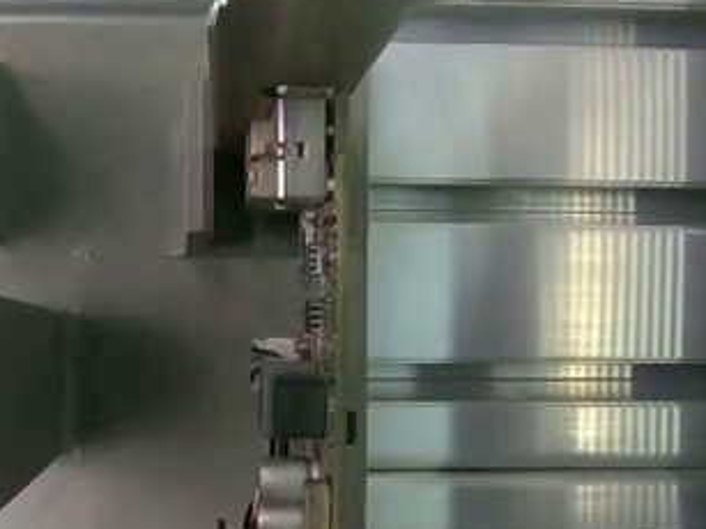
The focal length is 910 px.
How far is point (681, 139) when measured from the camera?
0.722ft

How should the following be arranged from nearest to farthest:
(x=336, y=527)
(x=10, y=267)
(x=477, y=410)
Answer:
(x=336, y=527) < (x=10, y=267) < (x=477, y=410)

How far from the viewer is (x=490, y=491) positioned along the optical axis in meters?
0.207

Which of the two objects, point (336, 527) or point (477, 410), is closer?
point (336, 527)

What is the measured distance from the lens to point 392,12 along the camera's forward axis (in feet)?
0.284

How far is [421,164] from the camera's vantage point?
0.687 ft

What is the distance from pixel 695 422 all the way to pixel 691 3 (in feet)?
0.308

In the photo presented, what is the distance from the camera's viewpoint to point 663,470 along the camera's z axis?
0.213m

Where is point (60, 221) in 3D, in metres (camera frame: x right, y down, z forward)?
(-0.062, -0.009, 0.189)

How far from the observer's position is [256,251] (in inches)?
7.71

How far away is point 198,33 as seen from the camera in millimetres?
199

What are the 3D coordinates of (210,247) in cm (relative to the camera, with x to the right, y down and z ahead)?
(-3.1, -0.4, 19.4)

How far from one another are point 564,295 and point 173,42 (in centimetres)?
10.3

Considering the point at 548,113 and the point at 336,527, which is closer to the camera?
the point at 336,527

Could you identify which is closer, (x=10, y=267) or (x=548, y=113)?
(x=10, y=267)

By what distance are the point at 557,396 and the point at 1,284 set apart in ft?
0.412

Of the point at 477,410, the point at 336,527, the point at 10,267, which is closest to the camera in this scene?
the point at 336,527

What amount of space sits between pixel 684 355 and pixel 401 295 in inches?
2.59

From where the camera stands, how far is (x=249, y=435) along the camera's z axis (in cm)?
19.2

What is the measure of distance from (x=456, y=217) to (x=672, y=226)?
4.9 centimetres

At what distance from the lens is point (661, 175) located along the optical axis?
219mm

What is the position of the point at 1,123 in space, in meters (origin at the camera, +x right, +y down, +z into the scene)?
(-0.071, -0.029, 0.179)
